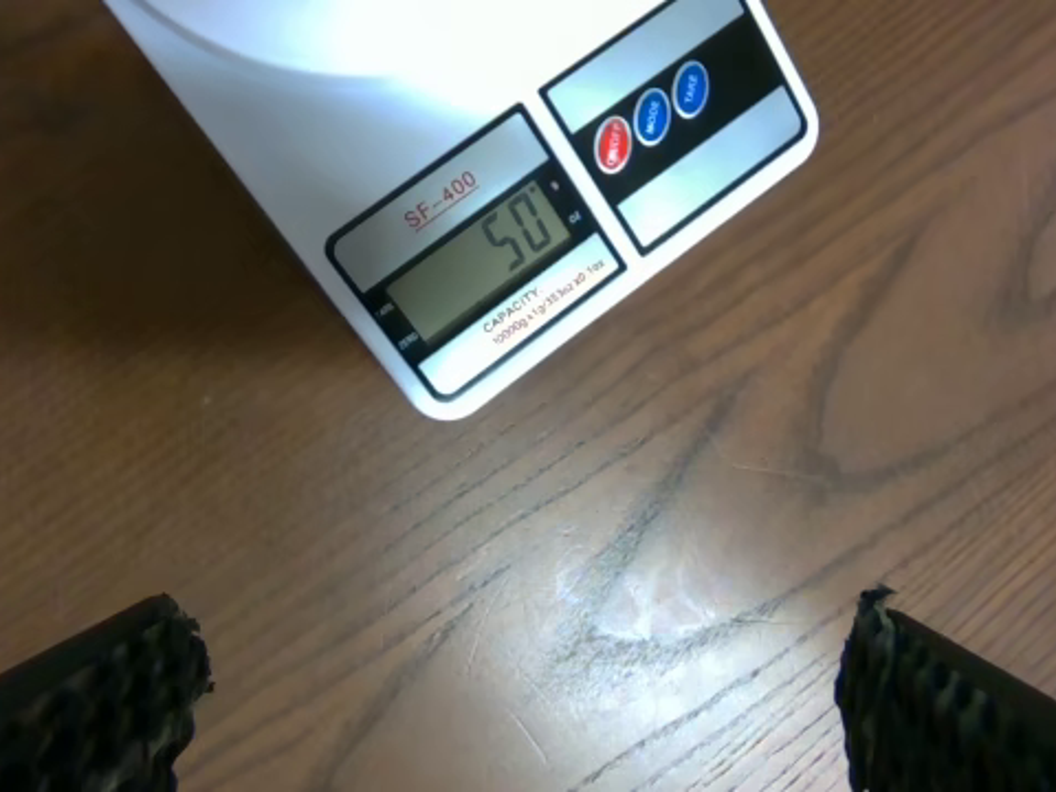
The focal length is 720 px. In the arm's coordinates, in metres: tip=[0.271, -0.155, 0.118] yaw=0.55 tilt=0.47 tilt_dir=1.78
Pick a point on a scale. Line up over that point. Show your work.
Scale: at (489, 150)
Going straight down, the gripper lands at: (453, 501)
Error right in the picture ~ 0.006 m
Error up in the picture ~ 0.100 m
Picture right, in the arm's axes = (cos(yaw), sin(yaw)) = (cos(0.55), sin(0.55)) = (0.853, 0.523)
Picture up, in the arm's axes = (-sin(yaw), cos(yaw)) = (-0.523, 0.853)
Move = error right * picture right + error up * picture up = 0.006 * (0.853, 0.523) + 0.100 * (-0.523, 0.853) = (-0.047, 0.088) m
New position = tip + move = (0.271, -0.155) + (-0.047, 0.088) = (0.224, -0.067) m
Distance to move = sqrt((-0.047)**2 + 0.088**2) = 0.100 m
Lined up already (within 0.02 m)? 0.100 >= 0.02, so no
